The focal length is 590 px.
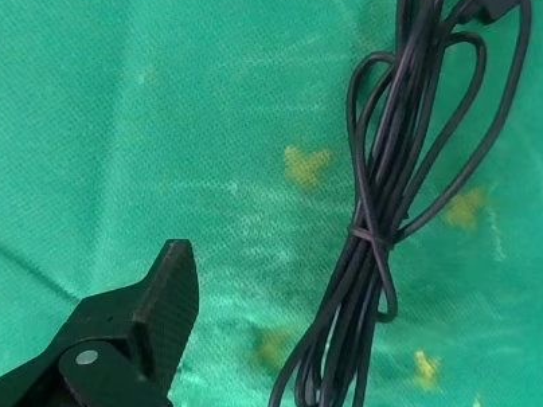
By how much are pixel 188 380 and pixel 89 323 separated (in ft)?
0.284

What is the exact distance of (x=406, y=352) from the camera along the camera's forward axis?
0.659 ft

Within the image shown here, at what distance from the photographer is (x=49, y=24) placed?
172 mm

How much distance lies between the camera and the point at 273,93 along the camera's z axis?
0.180m

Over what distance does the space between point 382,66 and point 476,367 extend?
11.3 centimetres

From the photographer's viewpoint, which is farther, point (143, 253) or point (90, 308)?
point (143, 253)

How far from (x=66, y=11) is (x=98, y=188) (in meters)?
0.050

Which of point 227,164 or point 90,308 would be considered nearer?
point 90,308

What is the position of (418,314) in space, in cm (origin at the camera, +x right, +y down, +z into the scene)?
(5.1, 3.9, 19.9)

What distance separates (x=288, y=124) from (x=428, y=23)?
51 mm

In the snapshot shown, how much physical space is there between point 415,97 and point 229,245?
0.242ft

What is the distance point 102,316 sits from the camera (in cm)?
11.8

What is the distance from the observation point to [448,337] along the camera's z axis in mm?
202

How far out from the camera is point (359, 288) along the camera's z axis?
18.0 cm

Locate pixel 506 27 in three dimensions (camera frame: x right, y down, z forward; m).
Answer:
(0.076, -0.057, 0.183)

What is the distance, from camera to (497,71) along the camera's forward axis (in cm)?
18.5

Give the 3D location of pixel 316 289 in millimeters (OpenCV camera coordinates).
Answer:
(15, 29, 193)

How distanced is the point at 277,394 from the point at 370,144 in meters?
0.083

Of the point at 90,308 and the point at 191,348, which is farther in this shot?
the point at 191,348

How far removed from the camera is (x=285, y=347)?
0.196m

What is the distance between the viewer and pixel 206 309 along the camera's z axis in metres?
0.191
